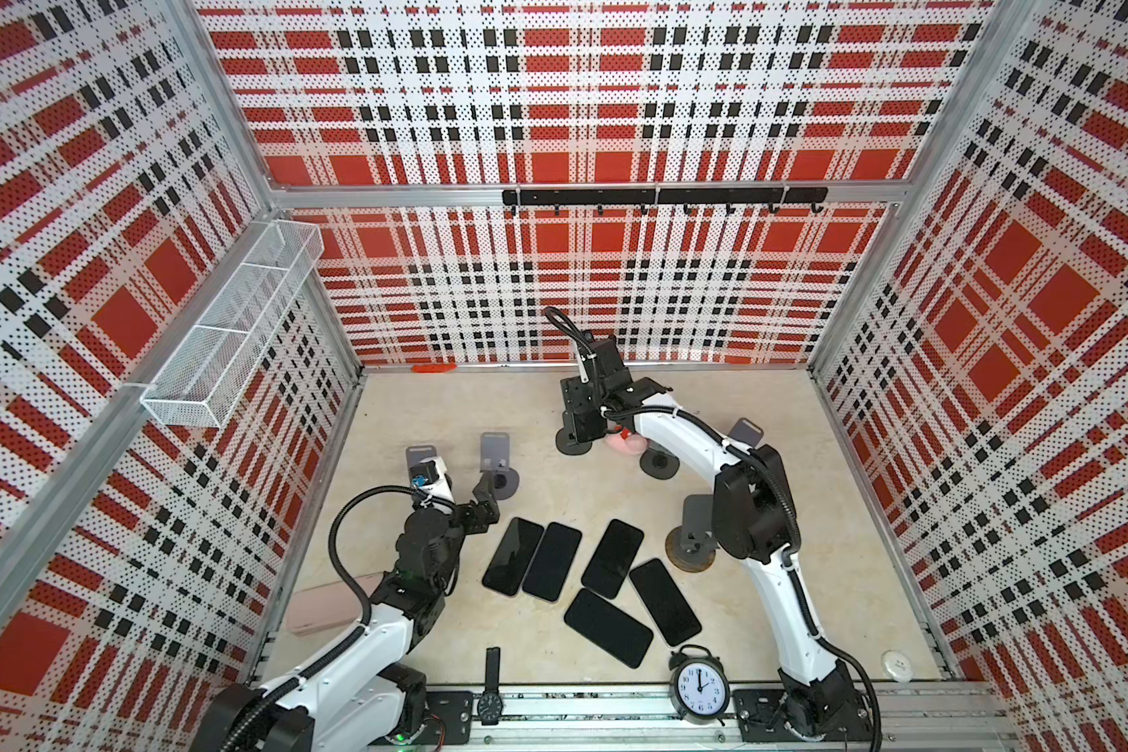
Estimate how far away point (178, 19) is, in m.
0.700
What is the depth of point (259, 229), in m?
0.875
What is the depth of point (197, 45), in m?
0.722
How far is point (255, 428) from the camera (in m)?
0.895
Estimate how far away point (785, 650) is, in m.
0.660
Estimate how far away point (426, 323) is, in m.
1.185
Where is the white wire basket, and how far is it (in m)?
(199, 382), 0.695 m
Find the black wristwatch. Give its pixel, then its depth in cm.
(490, 703), 76.0 cm
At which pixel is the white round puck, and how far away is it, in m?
(894, 662), 0.793 m
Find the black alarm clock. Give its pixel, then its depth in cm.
(698, 685), 75.5 cm
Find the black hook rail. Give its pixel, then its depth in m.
(555, 198), 0.894 m
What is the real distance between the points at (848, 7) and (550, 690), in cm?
112.8
